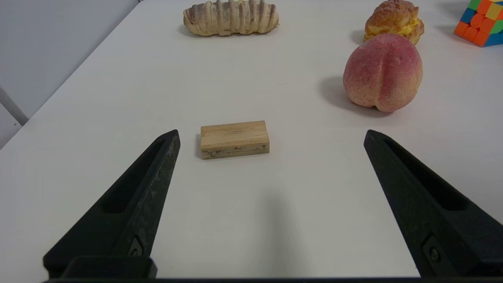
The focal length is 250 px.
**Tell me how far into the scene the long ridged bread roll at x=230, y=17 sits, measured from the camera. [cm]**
The long ridged bread roll at x=230, y=17 sits about 39.3 centimeters away.

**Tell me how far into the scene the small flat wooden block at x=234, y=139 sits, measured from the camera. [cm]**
The small flat wooden block at x=234, y=139 sits about 22.6 centimeters away.

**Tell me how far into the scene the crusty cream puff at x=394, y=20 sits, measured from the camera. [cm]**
The crusty cream puff at x=394, y=20 sits about 33.9 centimeters away.

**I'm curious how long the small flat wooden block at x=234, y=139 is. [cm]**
About 6.1 centimeters.

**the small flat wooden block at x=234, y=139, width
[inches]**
I'd say 1.2 inches.

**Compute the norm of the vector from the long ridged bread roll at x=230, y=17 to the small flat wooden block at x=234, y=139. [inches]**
Estimated: 10.0 inches.

